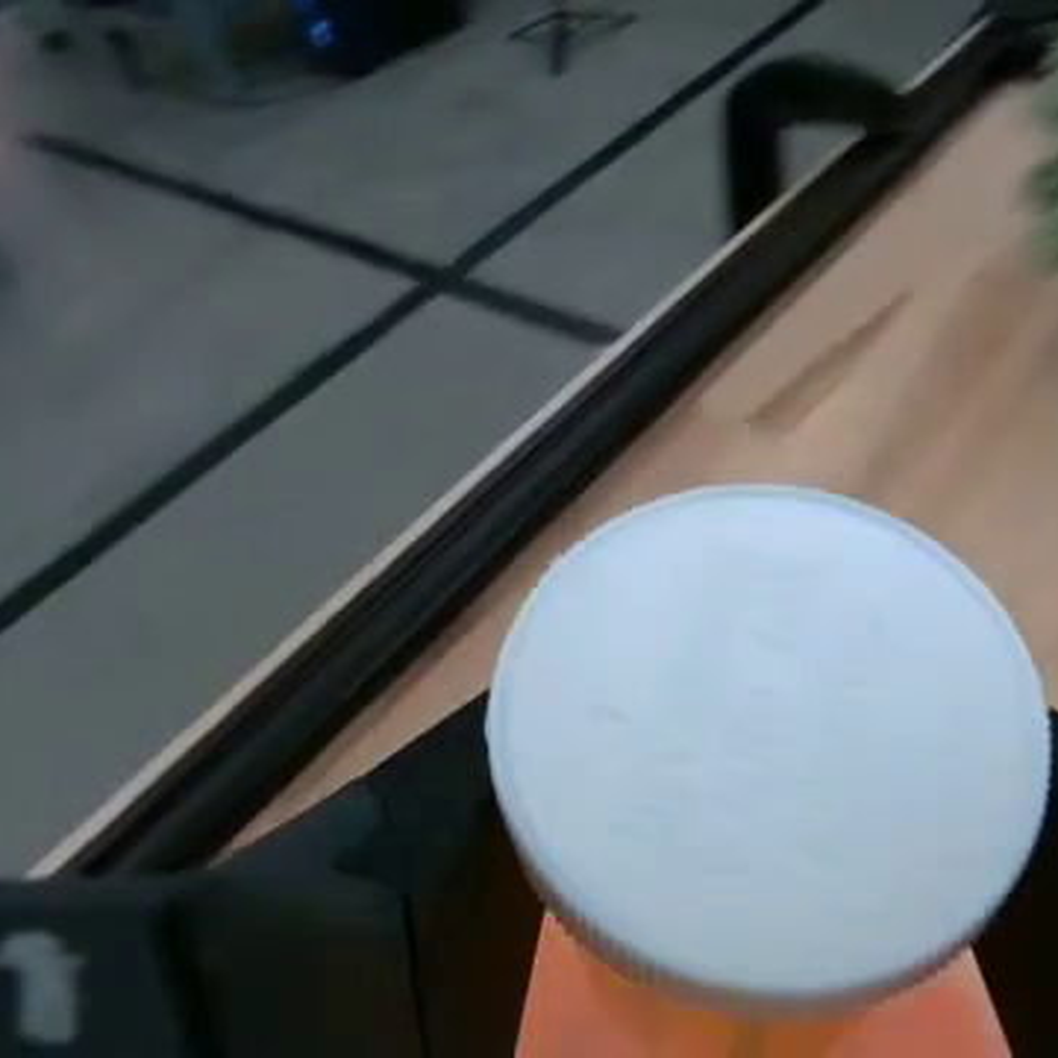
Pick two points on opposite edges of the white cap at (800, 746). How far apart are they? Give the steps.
Real size ≈ 4.3 cm
Opposite edges: (489, 746), (1047, 746)
Apparent size = 1047 - 489 = 558 px
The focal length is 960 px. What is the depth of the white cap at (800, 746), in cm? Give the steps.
Depth = focal length · real size / apparent size = 960 · 4.3 / 558 = 7.4 cm
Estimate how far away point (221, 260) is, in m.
2.427
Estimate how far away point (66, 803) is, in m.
1.394
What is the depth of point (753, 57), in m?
2.716
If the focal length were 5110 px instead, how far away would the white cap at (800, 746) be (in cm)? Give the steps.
Depth = focal length · real size / apparent size = 5110 · 4.3 / 558 = 39.4 cm
